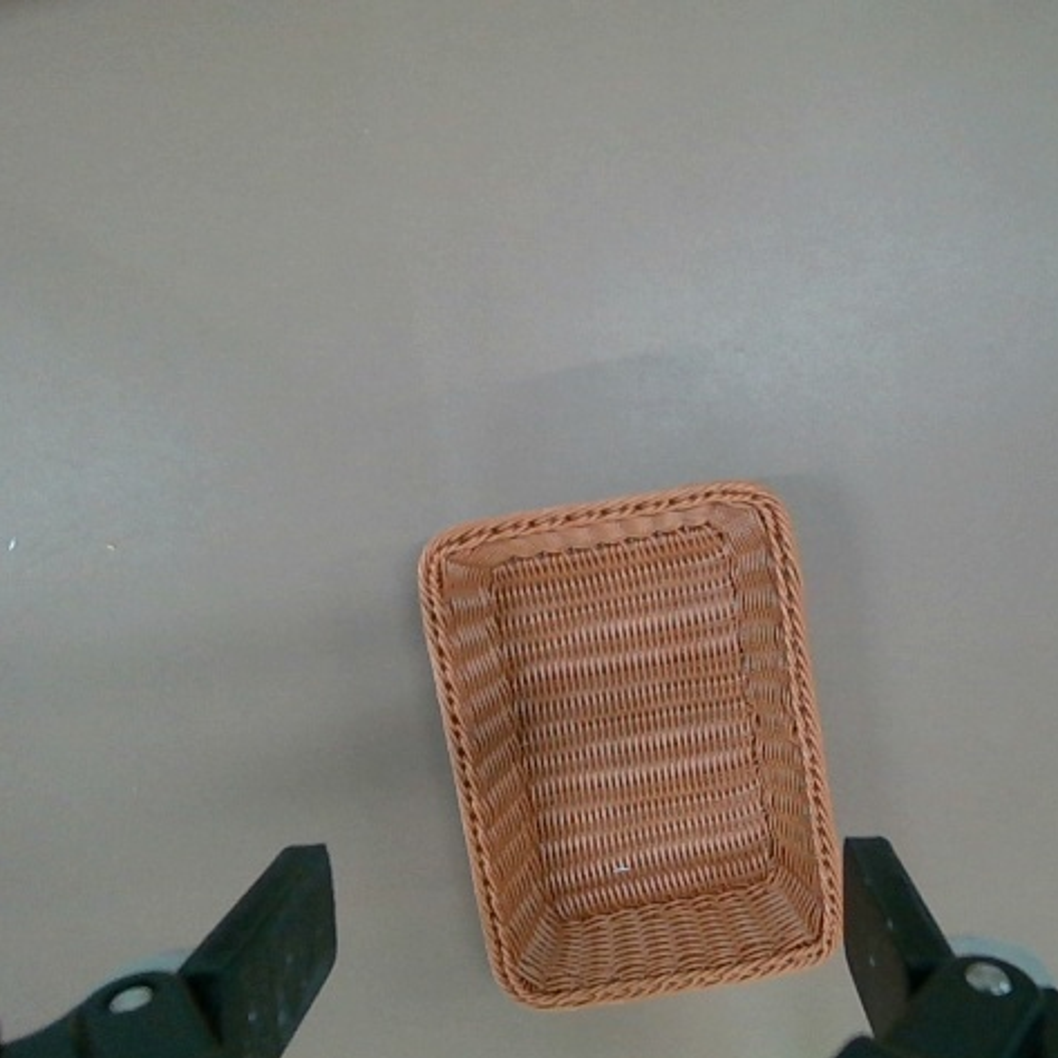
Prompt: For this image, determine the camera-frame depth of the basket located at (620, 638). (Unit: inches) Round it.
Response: The distance between the lens and the basket located at (620, 638) is 24 in.

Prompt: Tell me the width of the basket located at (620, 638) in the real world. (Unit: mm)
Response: The real width of the basket located at (620, 638) is roughly 241 mm.

